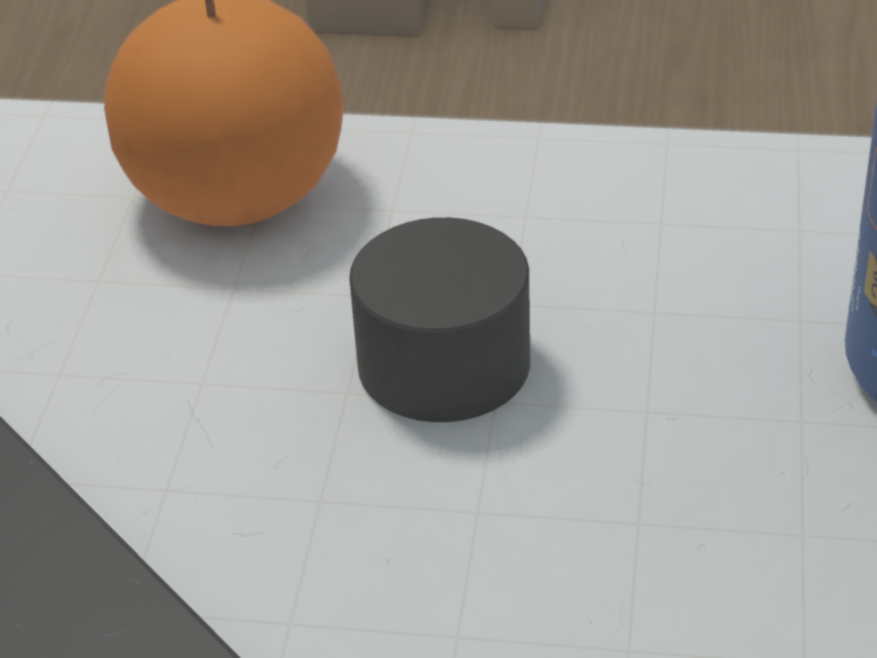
> Depth-wise, the spot at x=464, y=17 or the spot at x=482, y=284: which comes first?
The spot at x=464, y=17 and the spot at x=482, y=284 differ in depth, and the closer of them is the spot at x=482, y=284.
> What's the distance to the spot at x=522, y=553 from the camera position? Round it.
The camera sees the spot at x=522, y=553 at a depth of 18 in.
> how far apart the spot at x=821, y=631 and the spot at x=450, y=239
Round it.
Measured in 3D, the distance from the spot at x=821, y=631 to the spot at x=450, y=239 is 5 in.
> What's the depth to the cylinder near x=441, y=319? Round it.
The cylinder near x=441, y=319 sits 18 in from the camera.
